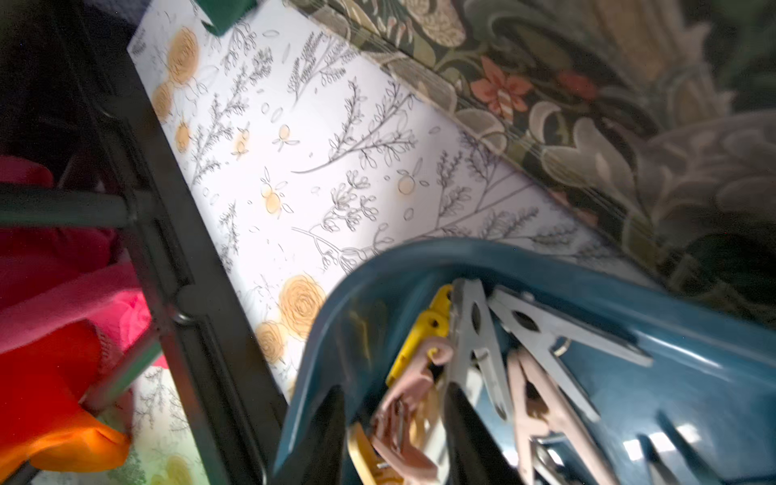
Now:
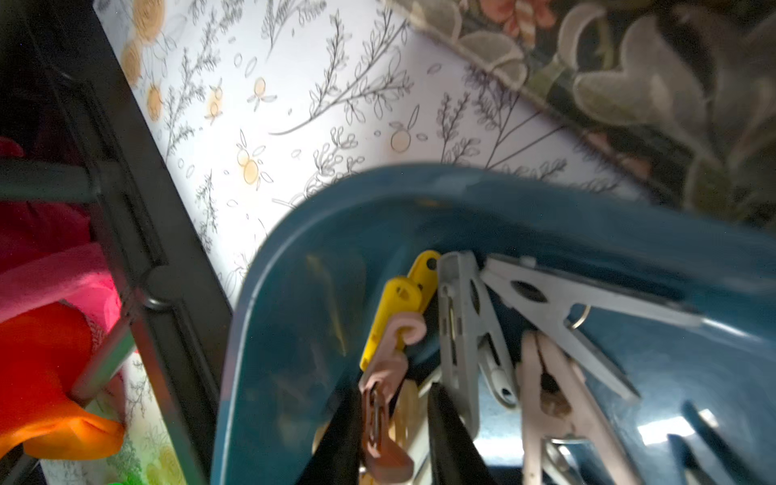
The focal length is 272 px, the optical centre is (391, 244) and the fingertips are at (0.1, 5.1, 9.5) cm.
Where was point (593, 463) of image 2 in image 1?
[575, 461]
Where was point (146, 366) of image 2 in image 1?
[175, 376]
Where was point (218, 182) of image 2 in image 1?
[241, 210]
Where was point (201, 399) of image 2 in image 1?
[223, 406]
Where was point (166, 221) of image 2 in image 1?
[191, 244]
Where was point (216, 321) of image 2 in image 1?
[233, 334]
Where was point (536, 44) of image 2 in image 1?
[513, 122]
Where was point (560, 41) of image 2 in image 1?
[531, 122]
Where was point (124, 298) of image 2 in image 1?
[155, 314]
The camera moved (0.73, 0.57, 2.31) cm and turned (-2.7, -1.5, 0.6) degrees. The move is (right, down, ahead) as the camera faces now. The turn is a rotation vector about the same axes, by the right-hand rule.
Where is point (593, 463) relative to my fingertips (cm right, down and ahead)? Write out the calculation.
Same point in image 1: (575, 461)
Lens distortion: small, but non-square pixels can throw off triangulation
Depth ≈ 8.9 cm
Right of the camera ≈ 6.6 cm
Down from the camera ≈ 6.7 cm
Offset = (right, down, depth) − fingertips = (6.6, 6.7, 8.9) − (0.1, 5.1, 9.5) = (6.5, 1.6, -0.6) cm
If I closed now, would that point be between the fingertips? no
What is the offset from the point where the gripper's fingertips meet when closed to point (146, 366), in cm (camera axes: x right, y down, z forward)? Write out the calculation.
Same point in image 1: (175, 376)
Lens distortion: small
With the camera's turn undone = (175, 376) rotated by (2.7, 1.5, -0.6) degrees = (192, 360)
Shift in x = 192 − 146 = 46 px
Pixels from centre = 192 − 391 = -199 px
Depth = (focal length × move right − pixels from centre × move ahead) ÷ shift = (272 × 0.73 − (-199) × 2.31) ÷ 46 = (198.56 − (-459.69)) ÷ 46 = 658.25 ÷ 46 = 14.3 cm
Right of the camera ≈ -13.0 cm
Down from the camera ≈ 6.0 cm
Offset = (right, down, depth) − fingertips = (-13.0, 6.0, 14.3) − (0.1, 5.1, 9.5) = (-13.1, 0.9, 4.8) cm
If I closed now, would that point be between the fingertips? no
